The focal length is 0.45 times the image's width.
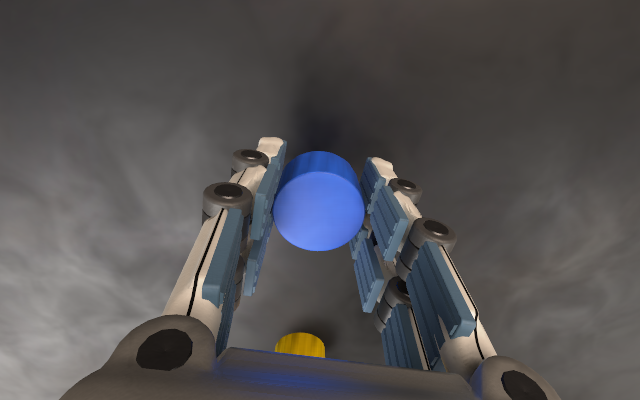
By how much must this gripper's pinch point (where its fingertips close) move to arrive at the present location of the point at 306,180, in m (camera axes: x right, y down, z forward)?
(-0.005, -0.012, -0.015)

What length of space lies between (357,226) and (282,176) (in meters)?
0.044

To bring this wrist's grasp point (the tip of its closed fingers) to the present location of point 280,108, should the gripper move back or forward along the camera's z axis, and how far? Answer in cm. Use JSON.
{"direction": "forward", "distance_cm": 2.3}

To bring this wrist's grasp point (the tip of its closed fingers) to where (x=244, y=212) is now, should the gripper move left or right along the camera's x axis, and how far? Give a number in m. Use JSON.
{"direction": "left", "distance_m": 0.023}

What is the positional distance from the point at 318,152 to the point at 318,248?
49 mm

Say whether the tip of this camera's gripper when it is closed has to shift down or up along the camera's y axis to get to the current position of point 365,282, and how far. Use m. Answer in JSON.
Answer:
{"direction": "down", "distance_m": 0.032}

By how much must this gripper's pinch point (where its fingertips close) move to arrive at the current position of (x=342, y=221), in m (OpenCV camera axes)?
(0.011, 0.007, -0.004)

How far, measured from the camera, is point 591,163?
0.192m

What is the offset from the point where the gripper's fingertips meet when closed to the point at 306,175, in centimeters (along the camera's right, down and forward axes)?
(-0.5, -1.4, -1.6)

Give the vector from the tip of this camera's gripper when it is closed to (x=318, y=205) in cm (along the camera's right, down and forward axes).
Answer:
(0.0, -0.1, -0.9)

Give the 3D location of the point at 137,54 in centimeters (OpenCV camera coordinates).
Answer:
(-9.5, -7.6, 15.7)

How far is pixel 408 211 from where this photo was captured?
11.3cm

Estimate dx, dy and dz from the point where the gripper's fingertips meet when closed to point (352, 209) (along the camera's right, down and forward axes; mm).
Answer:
(16, 1, -7)

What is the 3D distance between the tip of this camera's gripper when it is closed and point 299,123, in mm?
56

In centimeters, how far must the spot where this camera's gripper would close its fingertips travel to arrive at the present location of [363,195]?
2.3

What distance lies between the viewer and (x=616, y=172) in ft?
0.641

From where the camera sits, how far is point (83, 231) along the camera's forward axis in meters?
0.208

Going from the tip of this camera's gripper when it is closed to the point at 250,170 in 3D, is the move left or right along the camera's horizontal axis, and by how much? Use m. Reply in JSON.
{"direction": "left", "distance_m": 0.026}

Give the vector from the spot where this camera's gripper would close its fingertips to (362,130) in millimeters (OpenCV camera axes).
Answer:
(26, -45, 30)

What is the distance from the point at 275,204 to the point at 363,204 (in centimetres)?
4.1
